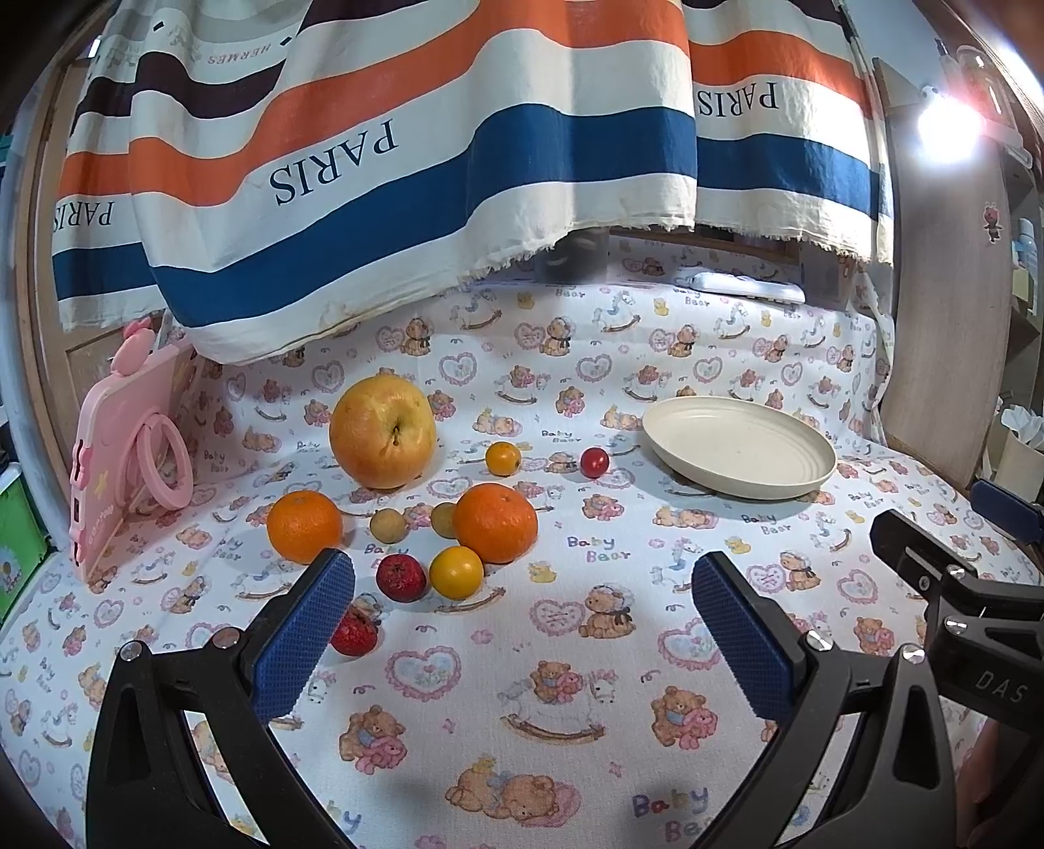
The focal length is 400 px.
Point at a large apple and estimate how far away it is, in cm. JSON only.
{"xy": [382, 422], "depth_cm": 27.1}
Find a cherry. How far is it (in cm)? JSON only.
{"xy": [592, 461], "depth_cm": 31.7}
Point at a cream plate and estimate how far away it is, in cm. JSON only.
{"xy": [744, 449], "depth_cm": 34.1}
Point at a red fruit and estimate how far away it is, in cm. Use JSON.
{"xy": [400, 576], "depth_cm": 19.6}
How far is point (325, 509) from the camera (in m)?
0.227
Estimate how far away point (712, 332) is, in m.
0.372
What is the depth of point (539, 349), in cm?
37.1
